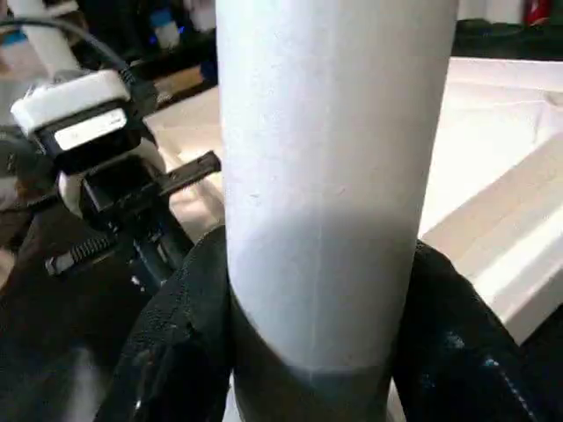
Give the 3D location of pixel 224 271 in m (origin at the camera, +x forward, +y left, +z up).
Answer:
(0.080, 0.013, -0.013)

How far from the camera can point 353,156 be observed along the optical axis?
5.3cm

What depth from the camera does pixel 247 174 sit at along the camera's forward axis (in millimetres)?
59

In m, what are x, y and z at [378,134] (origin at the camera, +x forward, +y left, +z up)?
(0.053, -0.014, 0.012)

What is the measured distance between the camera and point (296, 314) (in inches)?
2.57

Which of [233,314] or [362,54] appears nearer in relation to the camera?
[362,54]

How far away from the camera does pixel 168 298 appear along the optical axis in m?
0.07

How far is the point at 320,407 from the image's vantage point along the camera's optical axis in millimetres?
75

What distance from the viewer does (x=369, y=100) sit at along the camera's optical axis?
0.165 ft

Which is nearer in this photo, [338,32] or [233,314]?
[338,32]

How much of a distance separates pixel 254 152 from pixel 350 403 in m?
0.06

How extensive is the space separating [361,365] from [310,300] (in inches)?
0.84

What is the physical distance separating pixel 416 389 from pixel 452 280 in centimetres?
2.4

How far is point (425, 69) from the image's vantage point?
0.167 feet

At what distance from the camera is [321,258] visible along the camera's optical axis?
0.06 meters

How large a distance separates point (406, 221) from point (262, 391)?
0.05m

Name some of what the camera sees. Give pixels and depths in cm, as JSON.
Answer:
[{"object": "white leg", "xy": [334, 176], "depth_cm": 5.4}]

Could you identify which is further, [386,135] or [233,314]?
[233,314]
